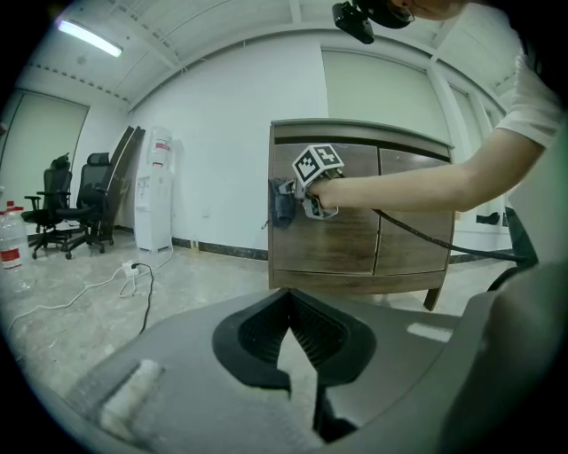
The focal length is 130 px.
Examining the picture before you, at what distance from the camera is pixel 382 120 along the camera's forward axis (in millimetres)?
853

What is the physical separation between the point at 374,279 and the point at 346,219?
9.69 inches

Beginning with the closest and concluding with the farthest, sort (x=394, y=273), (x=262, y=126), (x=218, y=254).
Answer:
(x=394, y=273), (x=262, y=126), (x=218, y=254)

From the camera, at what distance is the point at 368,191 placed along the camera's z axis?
0.746 ft

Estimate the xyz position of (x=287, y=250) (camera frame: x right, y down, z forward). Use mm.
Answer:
(11, 90, 453)

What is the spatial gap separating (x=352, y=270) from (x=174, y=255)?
52.84 inches

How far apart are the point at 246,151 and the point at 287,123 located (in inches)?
28.22

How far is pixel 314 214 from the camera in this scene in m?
0.32

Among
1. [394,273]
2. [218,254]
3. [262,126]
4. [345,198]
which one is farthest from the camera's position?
[218,254]

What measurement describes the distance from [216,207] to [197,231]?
1.109ft

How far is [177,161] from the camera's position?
112.8 centimetres

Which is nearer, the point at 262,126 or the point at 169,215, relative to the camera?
the point at 262,126

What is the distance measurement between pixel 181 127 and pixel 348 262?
6.493ft

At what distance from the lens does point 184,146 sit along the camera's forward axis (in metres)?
1.10

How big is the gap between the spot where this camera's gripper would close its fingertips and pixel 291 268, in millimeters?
362

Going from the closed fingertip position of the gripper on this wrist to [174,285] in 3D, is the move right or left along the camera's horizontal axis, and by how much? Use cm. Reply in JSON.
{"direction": "left", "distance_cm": 60.3}

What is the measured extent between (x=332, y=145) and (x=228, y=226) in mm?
980

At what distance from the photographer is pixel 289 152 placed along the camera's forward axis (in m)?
0.42

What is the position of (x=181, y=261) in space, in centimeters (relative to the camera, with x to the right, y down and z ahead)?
(-82.5, 29.4, 89.2)

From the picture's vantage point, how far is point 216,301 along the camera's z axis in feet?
1.69

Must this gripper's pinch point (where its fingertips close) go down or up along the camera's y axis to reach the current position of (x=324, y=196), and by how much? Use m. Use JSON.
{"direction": "up", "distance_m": 0.116}

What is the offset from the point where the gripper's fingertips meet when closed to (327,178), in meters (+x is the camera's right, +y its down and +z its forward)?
(0.084, -0.154, 0.165)

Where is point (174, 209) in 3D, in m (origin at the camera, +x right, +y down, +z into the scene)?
(-1.180, -0.159, 1.186)

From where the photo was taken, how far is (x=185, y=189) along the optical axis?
3.717 ft

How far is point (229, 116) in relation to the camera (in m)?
0.99

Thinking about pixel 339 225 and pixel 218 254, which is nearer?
pixel 339 225

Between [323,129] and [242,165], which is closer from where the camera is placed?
[323,129]
